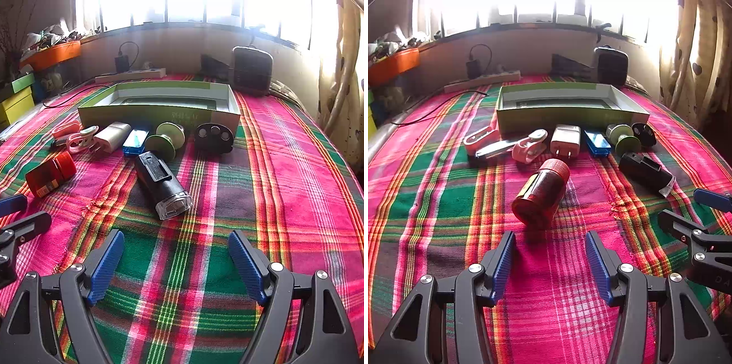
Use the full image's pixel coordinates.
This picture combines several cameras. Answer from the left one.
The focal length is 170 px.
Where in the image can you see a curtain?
(358, 84)

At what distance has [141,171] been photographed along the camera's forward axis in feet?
0.482

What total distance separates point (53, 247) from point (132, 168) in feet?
0.366

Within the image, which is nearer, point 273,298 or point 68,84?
point 273,298

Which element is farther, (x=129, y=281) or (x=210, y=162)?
(x=210, y=162)

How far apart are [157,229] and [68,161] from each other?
119mm

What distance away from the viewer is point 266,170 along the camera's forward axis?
0.178m

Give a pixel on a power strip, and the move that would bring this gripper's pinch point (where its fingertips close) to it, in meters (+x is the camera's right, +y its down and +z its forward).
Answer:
[131,74], offset (-0.163, -0.409, 0.359)

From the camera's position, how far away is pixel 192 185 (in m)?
0.159

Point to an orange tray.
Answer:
(50,56)

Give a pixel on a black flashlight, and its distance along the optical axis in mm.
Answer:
[162,185], 130 mm

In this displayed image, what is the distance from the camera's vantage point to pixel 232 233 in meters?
0.110

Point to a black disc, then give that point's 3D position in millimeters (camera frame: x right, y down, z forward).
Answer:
[214,137], at (37, -51, 190)

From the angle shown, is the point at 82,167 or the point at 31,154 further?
the point at 31,154

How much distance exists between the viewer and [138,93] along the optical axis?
330mm

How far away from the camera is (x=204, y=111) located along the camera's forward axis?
8.07 inches

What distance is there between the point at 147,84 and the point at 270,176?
11.66 inches

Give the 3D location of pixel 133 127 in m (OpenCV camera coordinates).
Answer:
(-0.061, -0.070, 0.205)

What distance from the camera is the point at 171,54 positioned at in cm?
51.7

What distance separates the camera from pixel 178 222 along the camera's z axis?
0.428 feet

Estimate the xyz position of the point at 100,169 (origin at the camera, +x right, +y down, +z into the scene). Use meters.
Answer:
(-0.088, -0.014, 0.172)

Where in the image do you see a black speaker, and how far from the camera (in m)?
(253,70), 0.354 m

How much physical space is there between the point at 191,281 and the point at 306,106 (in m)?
0.753
